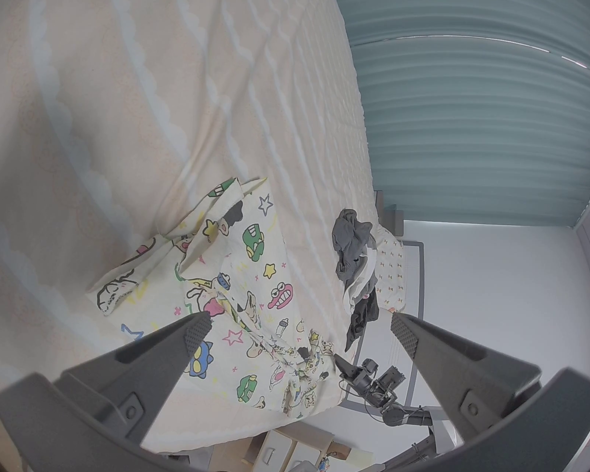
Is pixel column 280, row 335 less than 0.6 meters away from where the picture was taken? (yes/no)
yes
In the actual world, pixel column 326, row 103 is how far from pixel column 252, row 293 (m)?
0.505 meters
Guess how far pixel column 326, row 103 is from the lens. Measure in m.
0.452 meters
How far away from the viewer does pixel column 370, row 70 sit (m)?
0.927 meters
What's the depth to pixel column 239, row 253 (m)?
0.208 meters
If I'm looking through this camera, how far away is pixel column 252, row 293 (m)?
0.230 meters
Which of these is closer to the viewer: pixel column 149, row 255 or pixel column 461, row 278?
pixel column 149, row 255
